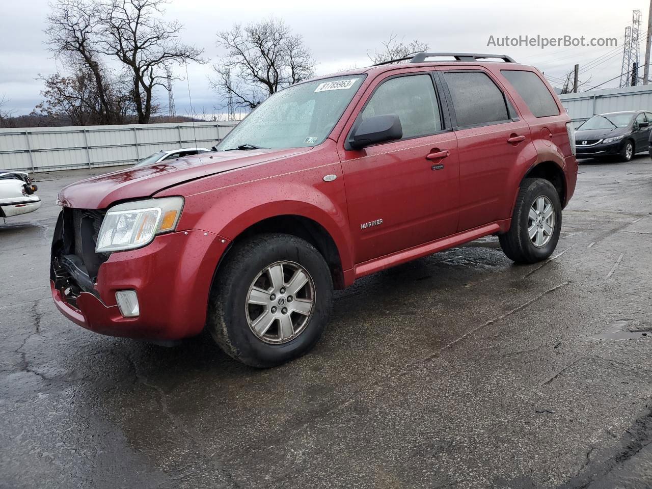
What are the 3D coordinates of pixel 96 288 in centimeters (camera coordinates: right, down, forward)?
(-127, 24, 296)

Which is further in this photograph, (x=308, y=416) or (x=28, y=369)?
(x=28, y=369)

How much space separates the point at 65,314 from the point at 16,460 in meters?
1.10

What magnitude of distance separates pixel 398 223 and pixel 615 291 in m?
1.94

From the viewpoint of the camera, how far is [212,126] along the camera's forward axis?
35.3m

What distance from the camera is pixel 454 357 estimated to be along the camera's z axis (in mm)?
3311

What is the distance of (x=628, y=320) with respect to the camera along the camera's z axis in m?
3.71

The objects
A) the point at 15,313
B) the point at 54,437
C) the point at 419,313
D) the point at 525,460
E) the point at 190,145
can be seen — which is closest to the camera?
the point at 525,460

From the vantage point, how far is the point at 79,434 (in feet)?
8.99

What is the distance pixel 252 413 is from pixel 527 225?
3294 mm

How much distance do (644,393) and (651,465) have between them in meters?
0.63

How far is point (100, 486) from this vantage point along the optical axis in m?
2.30

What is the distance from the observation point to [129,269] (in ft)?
9.25

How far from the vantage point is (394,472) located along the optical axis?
88.9 inches

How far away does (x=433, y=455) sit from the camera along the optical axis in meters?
2.36

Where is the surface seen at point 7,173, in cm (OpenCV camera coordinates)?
(-639, -142, 1076)

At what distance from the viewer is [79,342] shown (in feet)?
13.4

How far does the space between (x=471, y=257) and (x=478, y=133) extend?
5.56ft

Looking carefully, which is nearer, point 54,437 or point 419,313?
point 54,437

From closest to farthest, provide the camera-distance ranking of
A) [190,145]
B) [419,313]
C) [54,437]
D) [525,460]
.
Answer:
[525,460] → [54,437] → [419,313] → [190,145]

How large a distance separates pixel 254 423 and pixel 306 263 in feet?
3.36

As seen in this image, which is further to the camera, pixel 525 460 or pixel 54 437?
pixel 54 437

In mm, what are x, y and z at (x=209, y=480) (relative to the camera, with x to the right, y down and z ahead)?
(-499, 1012, 2297)
